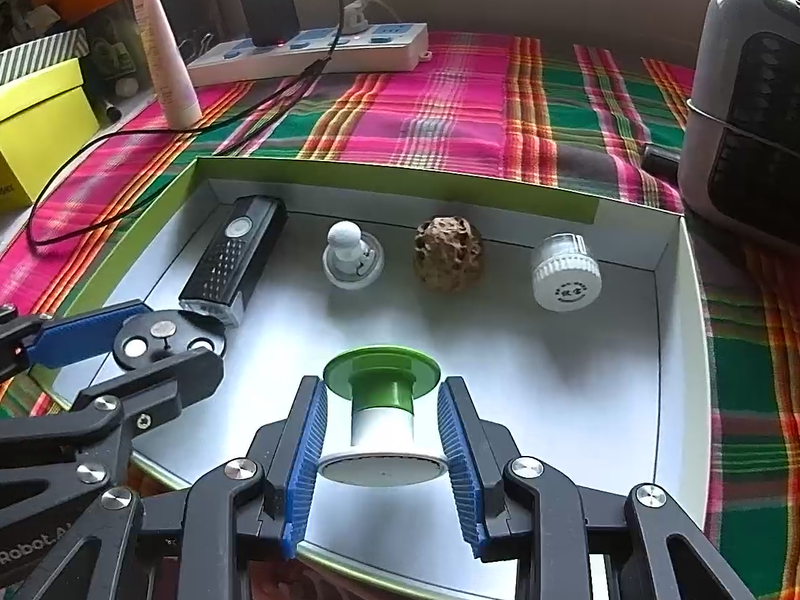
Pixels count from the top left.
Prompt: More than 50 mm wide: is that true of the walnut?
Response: Nope.

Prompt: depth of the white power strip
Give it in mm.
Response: 313

